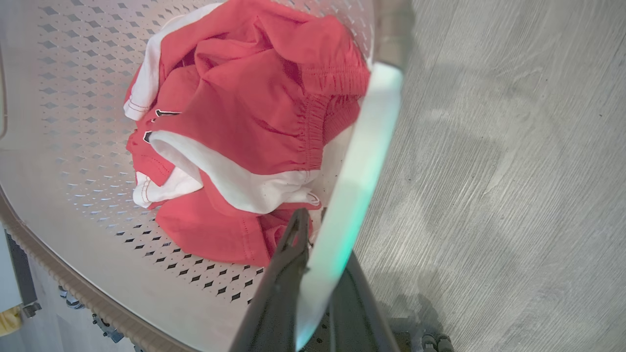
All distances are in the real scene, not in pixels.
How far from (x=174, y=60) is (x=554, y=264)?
502mm

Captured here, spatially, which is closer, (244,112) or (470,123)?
(244,112)

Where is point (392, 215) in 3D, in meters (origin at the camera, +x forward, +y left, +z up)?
(0.368, -0.124, -0.063)

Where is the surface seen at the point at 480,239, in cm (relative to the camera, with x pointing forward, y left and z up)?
(33.7, -24.0, -9.3)

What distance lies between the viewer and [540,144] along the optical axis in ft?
0.975

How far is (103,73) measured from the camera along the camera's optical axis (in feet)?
0.704

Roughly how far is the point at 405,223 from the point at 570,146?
22.6 cm

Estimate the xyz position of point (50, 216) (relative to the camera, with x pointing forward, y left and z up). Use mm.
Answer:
(187, 212, -35)

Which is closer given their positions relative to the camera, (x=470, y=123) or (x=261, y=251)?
(x=261, y=251)

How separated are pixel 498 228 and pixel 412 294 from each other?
0.523 ft

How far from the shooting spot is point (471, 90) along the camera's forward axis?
12.19 inches

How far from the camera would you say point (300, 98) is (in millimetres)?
166

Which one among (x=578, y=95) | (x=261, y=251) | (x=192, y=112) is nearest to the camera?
(x=192, y=112)

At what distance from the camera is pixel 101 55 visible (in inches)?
8.20

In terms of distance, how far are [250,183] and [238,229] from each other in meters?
0.055

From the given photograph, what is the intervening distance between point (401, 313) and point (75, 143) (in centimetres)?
47.7

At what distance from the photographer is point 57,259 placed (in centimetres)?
16.7

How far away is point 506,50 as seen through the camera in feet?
0.952

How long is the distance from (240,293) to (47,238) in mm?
153

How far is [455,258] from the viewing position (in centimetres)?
35.1

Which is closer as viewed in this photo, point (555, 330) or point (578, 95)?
point (578, 95)

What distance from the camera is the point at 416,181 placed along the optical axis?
1.147 ft

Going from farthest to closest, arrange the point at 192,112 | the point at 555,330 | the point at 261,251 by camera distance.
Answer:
the point at 555,330 → the point at 261,251 → the point at 192,112
